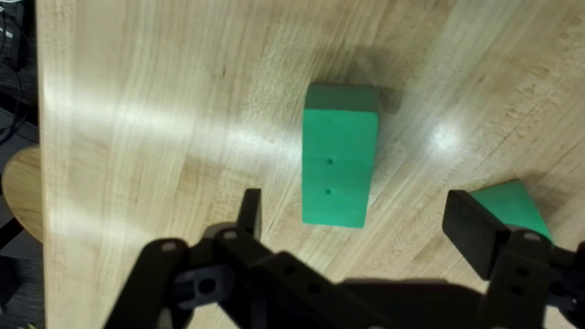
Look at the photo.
Say the depth of point (331,236). (in centimetres) -> 26.1 centimetres
How far is point (463,49) from me, looking through this camera (centimetres)? -> 17.7 centimetres
What is the distance between the camera and point (557,63) (centimetres)? -> 17.5 centimetres
Point (557,63) from point (64,140), distance (centimetres)? -> 31.1 centimetres
Tell me the distance between point (131,86) and point (456,193). (in centimetres) -> 19.6 centimetres
Which would the camera see as farther away: point (438,206) or point (456,193)? -> Point (438,206)
How far is point (64,140) from me, looking through this camera (centimetres)? -> 24.1 centimetres
